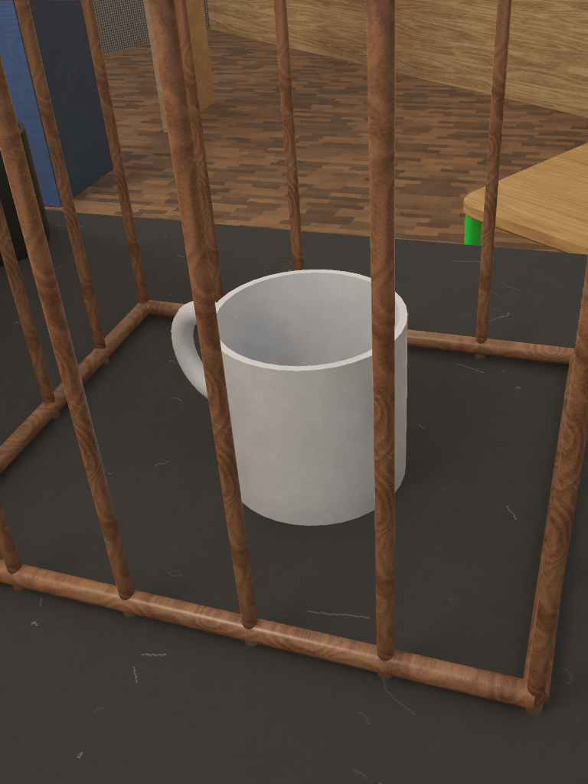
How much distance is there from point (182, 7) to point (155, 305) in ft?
0.538

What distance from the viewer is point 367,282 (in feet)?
1.173

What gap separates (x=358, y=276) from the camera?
0.361 meters

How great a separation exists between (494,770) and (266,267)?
351 millimetres

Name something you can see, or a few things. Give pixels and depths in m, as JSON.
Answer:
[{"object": "mug", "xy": [302, 408], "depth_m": 0.314}]

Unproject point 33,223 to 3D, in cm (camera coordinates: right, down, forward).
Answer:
(-6.9, -4.4, 22.7)

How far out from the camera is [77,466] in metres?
0.389

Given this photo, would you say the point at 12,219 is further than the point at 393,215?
Yes

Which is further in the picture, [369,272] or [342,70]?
[342,70]

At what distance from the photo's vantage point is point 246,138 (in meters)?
3.202

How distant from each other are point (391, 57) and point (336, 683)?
7.86 inches

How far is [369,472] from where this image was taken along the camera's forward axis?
34.0 cm

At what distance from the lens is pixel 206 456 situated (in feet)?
1.277

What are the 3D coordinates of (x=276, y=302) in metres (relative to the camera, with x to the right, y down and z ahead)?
(-0.008, -0.039, 0.372)

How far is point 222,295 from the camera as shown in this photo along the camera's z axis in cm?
47.4

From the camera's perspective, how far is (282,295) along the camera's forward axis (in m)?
0.371

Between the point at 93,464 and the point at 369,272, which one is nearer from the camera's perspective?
the point at 93,464

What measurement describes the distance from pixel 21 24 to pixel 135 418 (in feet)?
0.593
